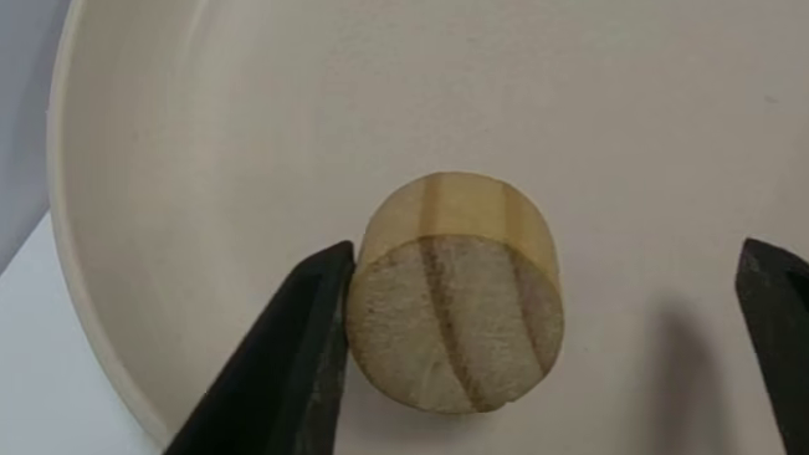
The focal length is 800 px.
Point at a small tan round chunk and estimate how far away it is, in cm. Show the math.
Pixel: (454, 297)
Opposite edges: (454, 173), (454, 413)
Size in the image = 413 - 173 = 240 px
True size: about 3.9 cm
Distance = focal length * true size / size in the image = 800 * 3.9 / 240 = 13.0 cm
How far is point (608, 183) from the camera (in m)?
0.162
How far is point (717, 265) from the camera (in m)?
0.152
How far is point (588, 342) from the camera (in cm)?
15.4
